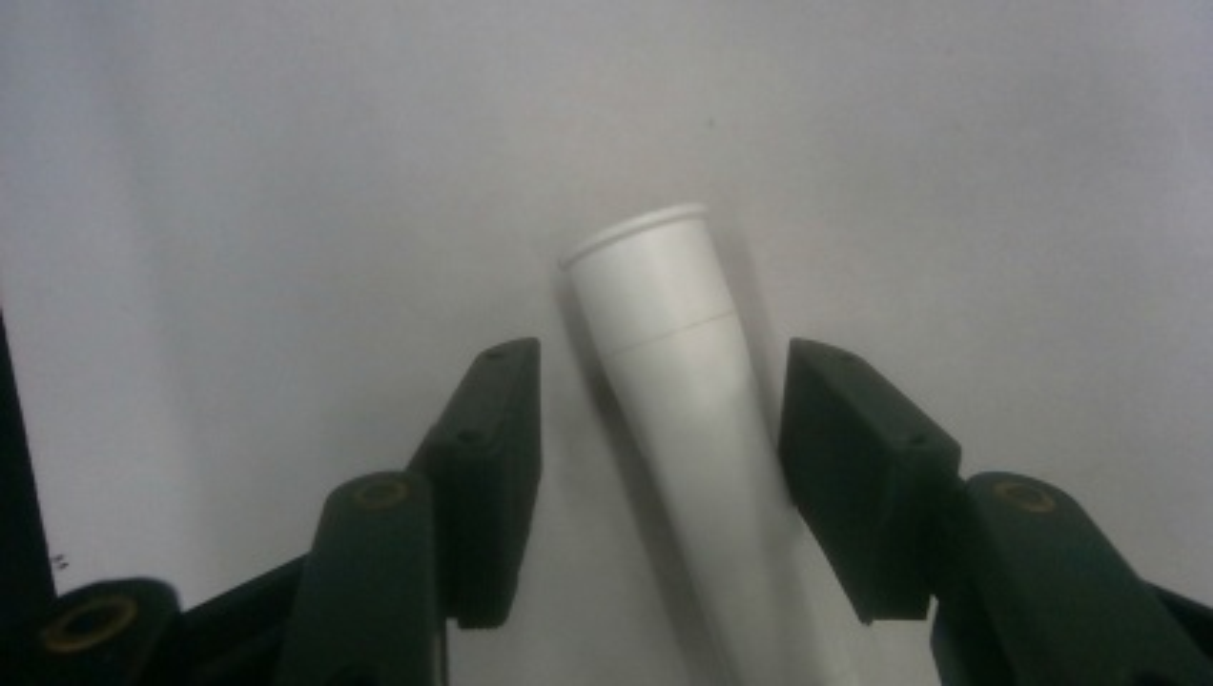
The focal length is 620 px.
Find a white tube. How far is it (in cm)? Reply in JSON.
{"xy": [650, 287], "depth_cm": 9.3}
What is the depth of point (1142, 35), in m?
0.119
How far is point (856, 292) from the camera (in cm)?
11.8
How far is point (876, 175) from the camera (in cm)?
11.9
